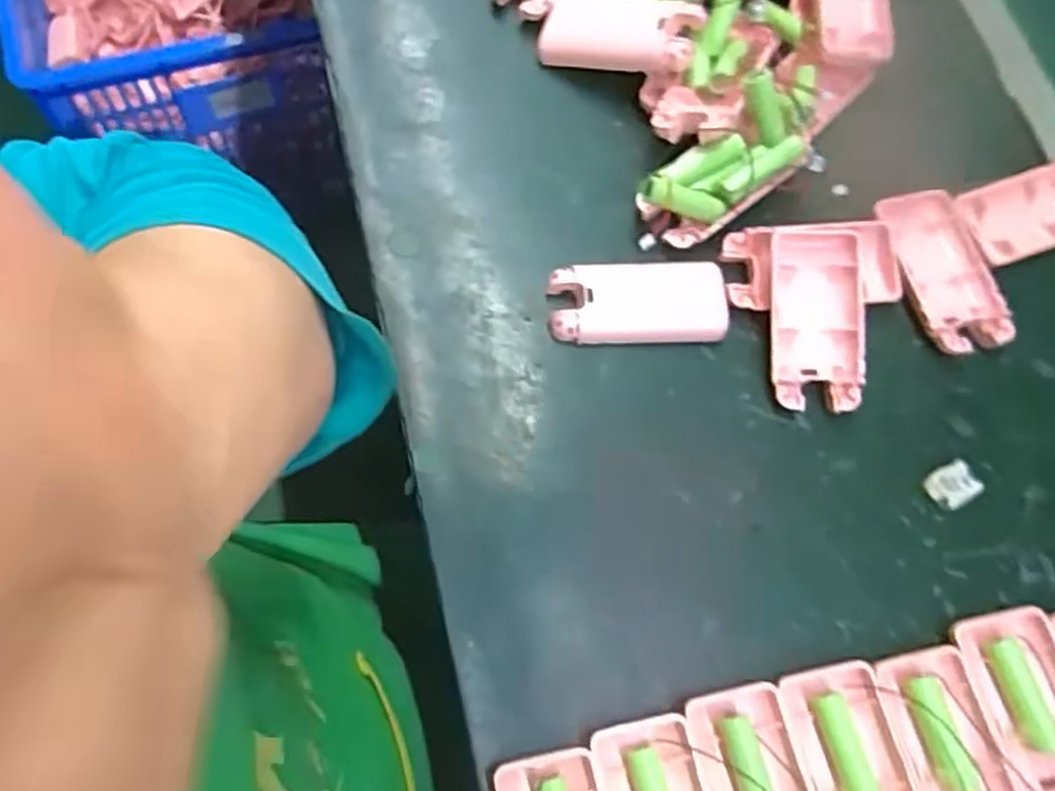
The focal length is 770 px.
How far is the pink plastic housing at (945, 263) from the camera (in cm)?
42.4
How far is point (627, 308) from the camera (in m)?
0.411
